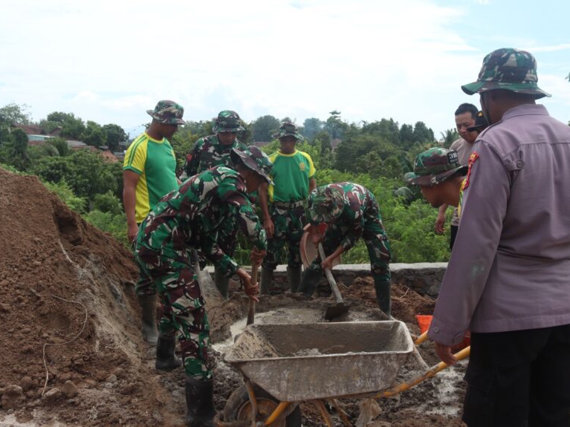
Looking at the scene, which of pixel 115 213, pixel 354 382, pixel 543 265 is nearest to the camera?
pixel 543 265

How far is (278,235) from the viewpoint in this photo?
5.85 m

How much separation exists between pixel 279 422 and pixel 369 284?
3101mm

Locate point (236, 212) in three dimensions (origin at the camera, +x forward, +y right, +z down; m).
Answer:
(3.32, -0.28, 0.00)

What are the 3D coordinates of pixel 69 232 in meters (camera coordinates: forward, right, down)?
(5.45, -2.05, 0.18)

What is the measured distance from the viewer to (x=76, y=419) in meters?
3.46

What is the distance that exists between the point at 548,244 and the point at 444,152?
3.48ft

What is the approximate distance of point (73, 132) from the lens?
4141cm

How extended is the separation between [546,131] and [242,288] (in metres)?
4.44

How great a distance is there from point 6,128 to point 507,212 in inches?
1645

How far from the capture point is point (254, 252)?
12.5ft

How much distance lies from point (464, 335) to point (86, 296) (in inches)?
130

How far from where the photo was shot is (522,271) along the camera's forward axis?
2014 mm

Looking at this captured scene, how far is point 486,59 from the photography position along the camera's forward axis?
223 cm

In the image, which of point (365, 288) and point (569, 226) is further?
point (365, 288)

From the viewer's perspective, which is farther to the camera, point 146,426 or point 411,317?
point 411,317

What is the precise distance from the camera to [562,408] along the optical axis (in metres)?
2.20

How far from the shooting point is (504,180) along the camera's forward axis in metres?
1.94

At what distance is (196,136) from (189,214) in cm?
1495

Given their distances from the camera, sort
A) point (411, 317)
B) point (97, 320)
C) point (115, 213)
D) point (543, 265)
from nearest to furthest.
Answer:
1. point (543, 265)
2. point (97, 320)
3. point (411, 317)
4. point (115, 213)

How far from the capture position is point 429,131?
3301 cm

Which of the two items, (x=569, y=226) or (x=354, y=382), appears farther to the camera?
(x=354, y=382)

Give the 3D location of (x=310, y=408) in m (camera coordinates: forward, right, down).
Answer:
(3.76, 0.17, 1.31)
